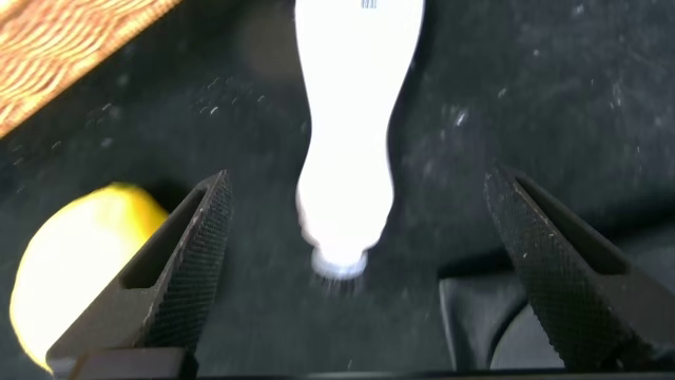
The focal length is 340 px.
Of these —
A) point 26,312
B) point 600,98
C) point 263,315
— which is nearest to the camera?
point 26,312

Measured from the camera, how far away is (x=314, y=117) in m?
0.14

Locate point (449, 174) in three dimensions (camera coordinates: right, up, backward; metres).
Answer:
(0.061, 0.007, -0.174)

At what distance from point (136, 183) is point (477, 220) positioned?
18.2cm

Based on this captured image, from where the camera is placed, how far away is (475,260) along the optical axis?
187mm

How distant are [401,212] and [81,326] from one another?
14.4 cm

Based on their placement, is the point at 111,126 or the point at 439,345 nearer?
the point at 111,126

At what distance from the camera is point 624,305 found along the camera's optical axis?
67 millimetres

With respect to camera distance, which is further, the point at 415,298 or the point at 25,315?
the point at 415,298

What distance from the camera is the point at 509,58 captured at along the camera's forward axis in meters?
0.16

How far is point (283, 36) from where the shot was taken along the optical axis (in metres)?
0.16

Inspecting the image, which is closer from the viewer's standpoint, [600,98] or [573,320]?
[573,320]

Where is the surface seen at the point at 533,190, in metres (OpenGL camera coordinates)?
(0.059, -0.001, -0.099)

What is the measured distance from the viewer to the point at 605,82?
0.524ft

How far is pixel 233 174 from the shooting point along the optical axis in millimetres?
177

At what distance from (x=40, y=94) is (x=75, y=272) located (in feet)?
0.28

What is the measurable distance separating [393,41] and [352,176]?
0.06m

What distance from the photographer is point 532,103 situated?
163 mm

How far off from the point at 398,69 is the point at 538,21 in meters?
0.07

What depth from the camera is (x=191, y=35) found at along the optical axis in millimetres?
158

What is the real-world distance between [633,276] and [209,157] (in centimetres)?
16.7

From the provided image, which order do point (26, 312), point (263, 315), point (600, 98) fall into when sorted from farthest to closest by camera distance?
point (263, 315), point (600, 98), point (26, 312)

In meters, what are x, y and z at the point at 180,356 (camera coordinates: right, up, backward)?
(-0.027, -0.030, -0.061)
